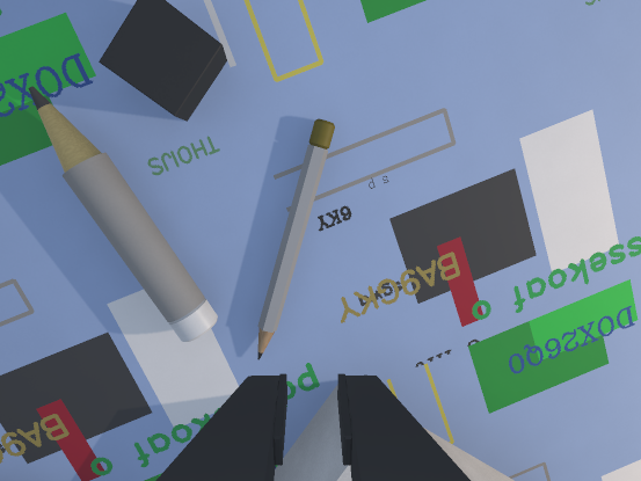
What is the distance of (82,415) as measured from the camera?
18.8 cm

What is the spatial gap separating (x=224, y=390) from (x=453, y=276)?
0.116 metres

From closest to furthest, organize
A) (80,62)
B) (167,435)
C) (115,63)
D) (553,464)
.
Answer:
1. (115,63)
2. (80,62)
3. (167,435)
4. (553,464)

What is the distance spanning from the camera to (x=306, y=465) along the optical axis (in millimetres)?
184

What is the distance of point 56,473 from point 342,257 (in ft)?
0.527

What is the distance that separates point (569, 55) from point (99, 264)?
0.212m

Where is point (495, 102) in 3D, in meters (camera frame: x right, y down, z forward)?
(0.073, -0.057, 0.187)

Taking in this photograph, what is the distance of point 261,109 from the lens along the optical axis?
17.4 cm

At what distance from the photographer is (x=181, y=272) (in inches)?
6.67

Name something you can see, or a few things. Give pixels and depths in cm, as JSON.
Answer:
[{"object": "pencil", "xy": [294, 231], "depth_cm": 17.7}, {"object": "cube", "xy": [165, 55], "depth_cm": 14.0}, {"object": "marker", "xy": [126, 225], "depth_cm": 15.9}]

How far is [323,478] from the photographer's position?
6.61 inches

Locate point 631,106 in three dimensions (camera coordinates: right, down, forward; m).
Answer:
(0.135, -0.058, 0.196)

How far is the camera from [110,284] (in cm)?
17.9

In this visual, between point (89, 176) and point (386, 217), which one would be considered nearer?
point (89, 176)

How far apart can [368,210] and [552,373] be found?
0.416 feet

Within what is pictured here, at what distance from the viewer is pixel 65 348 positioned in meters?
0.181

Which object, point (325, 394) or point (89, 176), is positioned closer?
point (89, 176)

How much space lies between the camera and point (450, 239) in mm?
196
